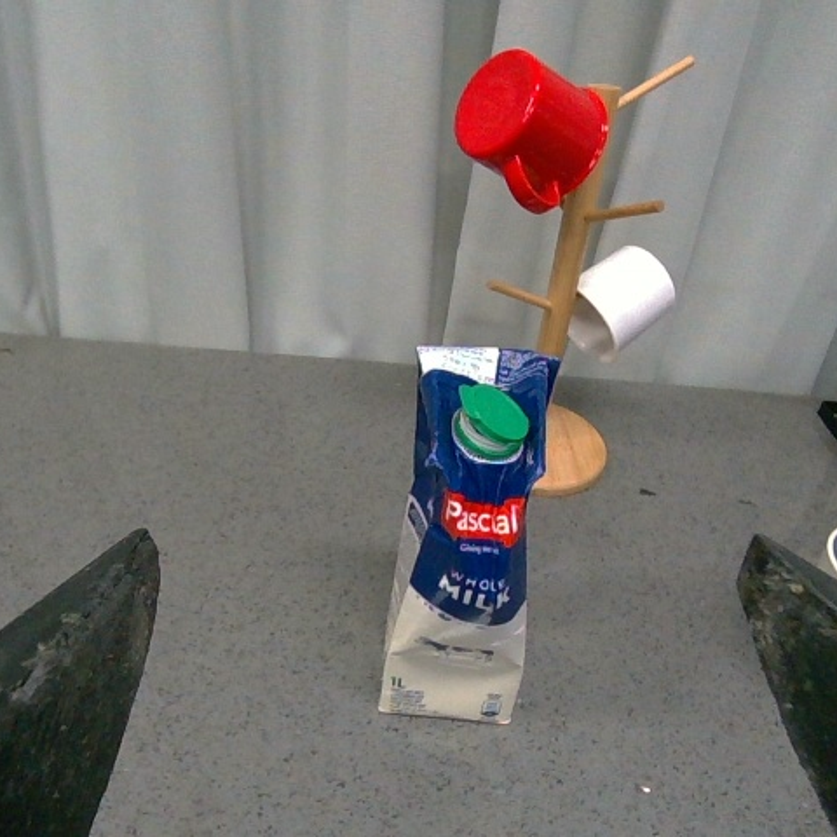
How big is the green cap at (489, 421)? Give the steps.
Real size ≈ 3.0 cm
Endpoints: (458, 418), (529, 425)
Apparent size = sqrt((529 - 458)^2 + (425 - 418)^2) = 71 px
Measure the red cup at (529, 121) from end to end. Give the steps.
Real size ≈ 9.3 cm
Endpoints: (476, 72), (587, 175)
Apparent size = sqrt((587 - 476)^2 + (175 - 72)^2) = 151 px
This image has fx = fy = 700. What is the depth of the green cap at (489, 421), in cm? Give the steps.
Distance from the camera = focal length * real size / apparent size = 700 * 3.0 / 71 = 29.6 cm
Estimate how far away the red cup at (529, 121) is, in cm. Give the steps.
Distance from the camera = focal length * real size / apparent size = 700 * 9.3 / 151 = 43.1 cm
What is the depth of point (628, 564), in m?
0.499
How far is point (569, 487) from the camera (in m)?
0.556
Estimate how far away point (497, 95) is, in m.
0.411
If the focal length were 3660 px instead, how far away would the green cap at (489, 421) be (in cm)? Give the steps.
Distance from the camera = focal length * real size / apparent size = 3660 * 3.0 / 71 = 154.6 cm
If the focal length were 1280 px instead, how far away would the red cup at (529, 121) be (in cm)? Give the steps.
Distance from the camera = focal length * real size / apparent size = 1280 * 9.3 / 151 = 78.8 cm
